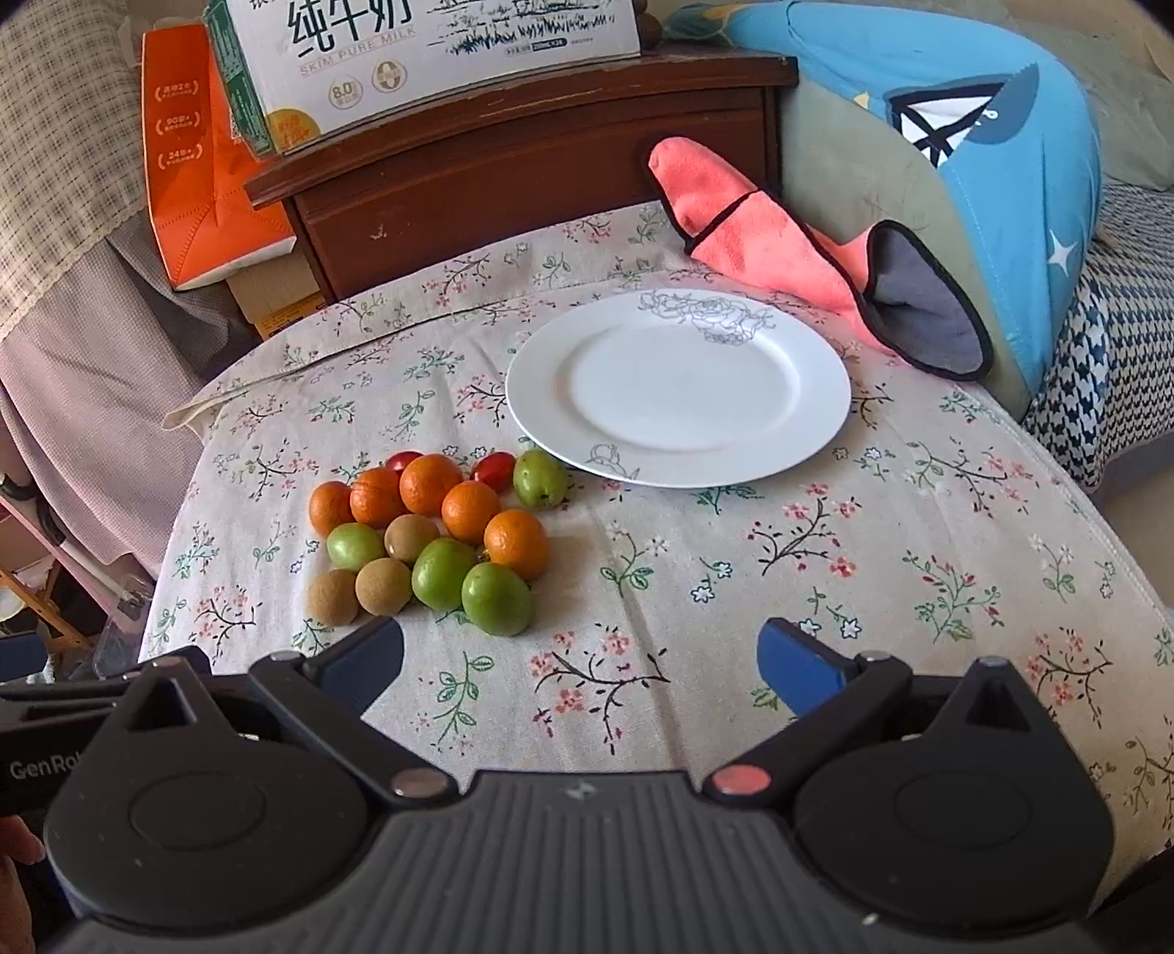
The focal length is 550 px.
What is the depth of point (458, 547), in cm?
24.0
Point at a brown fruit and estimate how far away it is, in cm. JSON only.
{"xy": [332, 604], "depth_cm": 23.9}
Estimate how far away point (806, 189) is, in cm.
42.6
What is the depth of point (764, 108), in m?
0.400
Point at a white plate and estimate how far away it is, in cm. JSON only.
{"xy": [666, 385], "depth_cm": 32.1}
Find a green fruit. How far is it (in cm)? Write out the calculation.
Position in the image: (495, 597)
Edges: (461, 600), (533, 600)
Span in the image = 533 - 461 = 72 px
Physical span ~ 2.9 cm
Distance = focal length * physical span / span in the image = 550 * 2.9 / 72 = 22.2 cm
